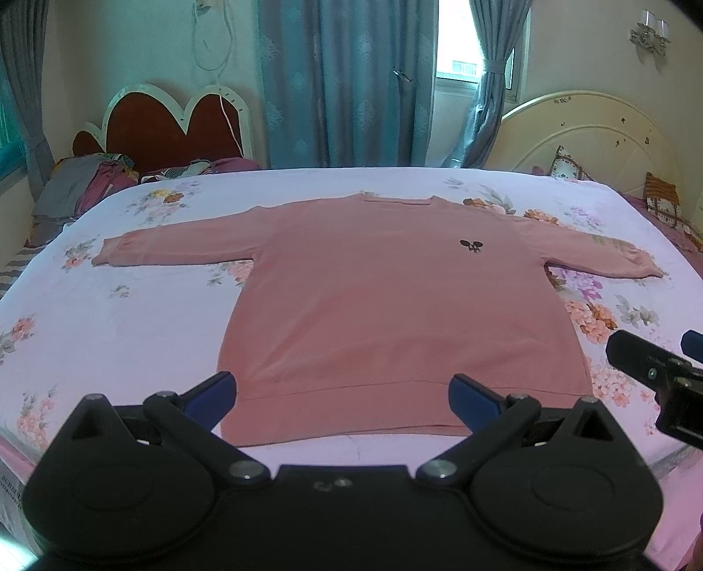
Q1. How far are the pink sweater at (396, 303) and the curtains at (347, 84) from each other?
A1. Approximately 55.2 inches

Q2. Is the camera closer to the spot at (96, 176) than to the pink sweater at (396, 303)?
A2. No

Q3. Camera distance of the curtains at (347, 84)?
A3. Approximately 54.3 inches

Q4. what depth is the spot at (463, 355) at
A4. Approximately 15.1 inches

